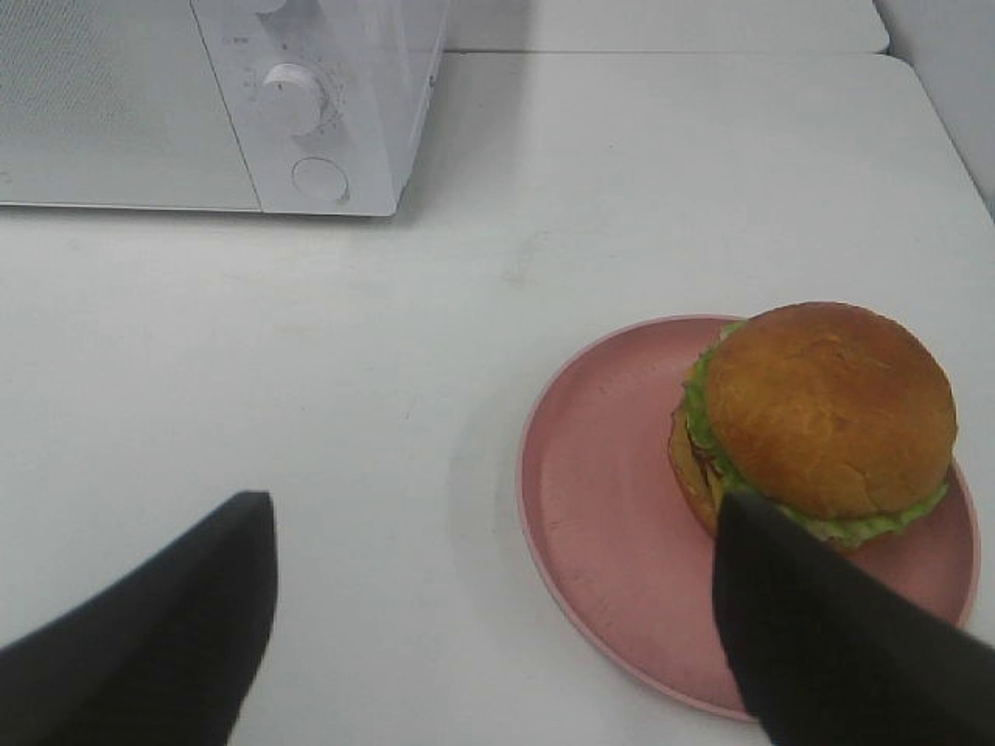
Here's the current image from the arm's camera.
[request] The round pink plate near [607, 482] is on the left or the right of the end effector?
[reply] Right.
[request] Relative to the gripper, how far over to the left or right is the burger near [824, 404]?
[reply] Right by 13.5 centimeters.
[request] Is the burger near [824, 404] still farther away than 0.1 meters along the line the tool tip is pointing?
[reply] Yep.
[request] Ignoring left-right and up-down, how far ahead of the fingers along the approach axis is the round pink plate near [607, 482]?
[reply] 24.4 centimeters.
